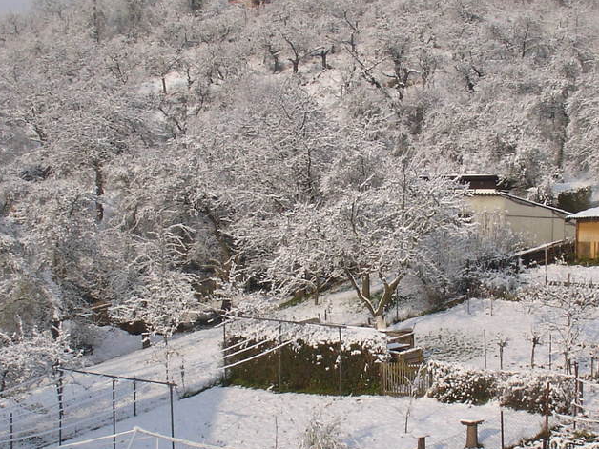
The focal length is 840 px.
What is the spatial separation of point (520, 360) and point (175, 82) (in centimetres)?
4969

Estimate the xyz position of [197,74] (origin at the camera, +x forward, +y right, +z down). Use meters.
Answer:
(64.23, -7.41, -10.95)

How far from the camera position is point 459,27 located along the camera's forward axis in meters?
56.6

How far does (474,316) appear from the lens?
94.2ft

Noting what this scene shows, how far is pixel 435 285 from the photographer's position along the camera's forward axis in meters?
31.5

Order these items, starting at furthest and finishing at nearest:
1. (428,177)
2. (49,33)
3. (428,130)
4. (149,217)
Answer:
(49,33), (428,130), (149,217), (428,177)

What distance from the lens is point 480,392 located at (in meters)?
22.6

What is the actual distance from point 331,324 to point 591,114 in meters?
21.3

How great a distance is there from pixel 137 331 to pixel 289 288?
8664mm

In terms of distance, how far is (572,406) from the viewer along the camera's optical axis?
20.2 metres

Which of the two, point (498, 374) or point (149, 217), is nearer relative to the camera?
point (498, 374)

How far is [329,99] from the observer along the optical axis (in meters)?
57.6

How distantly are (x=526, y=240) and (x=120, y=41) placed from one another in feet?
152

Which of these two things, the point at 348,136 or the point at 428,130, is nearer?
the point at 348,136

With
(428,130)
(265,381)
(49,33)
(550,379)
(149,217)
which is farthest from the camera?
(49,33)

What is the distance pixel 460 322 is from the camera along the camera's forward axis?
28361mm

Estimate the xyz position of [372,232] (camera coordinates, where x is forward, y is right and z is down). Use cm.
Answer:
(2980, 262, 30)

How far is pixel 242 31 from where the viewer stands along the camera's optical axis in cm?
7515

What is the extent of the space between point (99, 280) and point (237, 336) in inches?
441

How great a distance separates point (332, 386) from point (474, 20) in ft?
138

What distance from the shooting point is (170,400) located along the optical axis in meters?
24.1

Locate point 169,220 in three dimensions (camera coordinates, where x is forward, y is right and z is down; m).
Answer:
(38.18, -5.78, -0.10)

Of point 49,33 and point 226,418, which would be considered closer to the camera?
point 226,418
